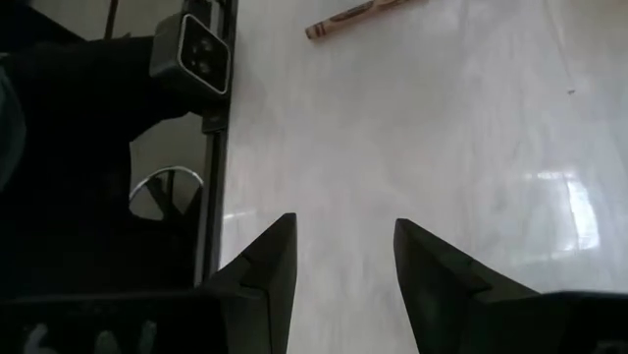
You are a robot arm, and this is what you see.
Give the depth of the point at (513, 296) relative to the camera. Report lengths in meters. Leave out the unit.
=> 0.063
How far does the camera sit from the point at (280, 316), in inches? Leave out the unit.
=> 3.1
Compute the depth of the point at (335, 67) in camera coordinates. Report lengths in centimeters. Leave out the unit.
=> 21.4
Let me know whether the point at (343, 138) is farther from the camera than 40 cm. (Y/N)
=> N
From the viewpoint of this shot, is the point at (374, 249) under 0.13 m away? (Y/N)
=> N
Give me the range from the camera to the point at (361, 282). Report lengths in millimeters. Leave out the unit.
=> 164
